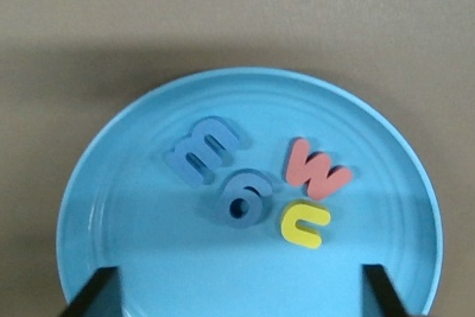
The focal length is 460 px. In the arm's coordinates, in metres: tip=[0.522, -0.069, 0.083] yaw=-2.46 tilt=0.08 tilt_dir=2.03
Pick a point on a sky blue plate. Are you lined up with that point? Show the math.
Sky blue plate: at (128, 215)
Spot straight below the gripper: (252, 193)
Offset right in the image ≈ -0.066 m
Offset up in the image ≈ -0.012 m
Image right, in the arm's axes = (cos(yaw), sin(yaw)) = (cos(-2.46), sin(-2.46)) = (-0.777, -0.630)
Image up, in the arm's axes = (-sin(yaw), cos(yaw)) = (0.630, -0.777)
Move = offset right · image right + offset up · image up = -0.066 · (-0.777, -0.630) + (-0.012) · (0.630, -0.777) = (0.044, 0.051) m
Goal = tip + move = (0.522, -0.069) + (0.044, 0.051) = (0.566, -0.018) m
Length of the move = √(0.044² + 0.051²) = 0.067 m
Lined up (within 0.02 m)? 0.067 ≥ 0.02, so no
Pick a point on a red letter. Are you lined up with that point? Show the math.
Red letter: at (316, 166)
Spot straight below the gripper: (252, 193)
Offset right in the image ≈ 0.034 m
Offset up in the image ≈ 0.014 m
Image right, in the arm's axes = (cos(yaw), sin(yaw)) = (cos(-2.46), sin(-2.46)) = (-0.777, -0.630)
Image up, in the arm's axes = (-sin(yaw), cos(yaw)) = (0.630, -0.777)
Move = offset right · image right + offset up · image up = 0.034 · (-0.777, -0.630) + 0.014 · (0.630, -0.777) = (-0.018, -0.032) m
Goal = tip + move = (0.522, -0.069) + (-0.018, -0.032) = (0.504, -0.101) m
Length of the move = √((-0.018)² + (-0.032)²) = 0.037 m
Lined up (within 0.02 m)? 0.037 ≥ 0.02, so no
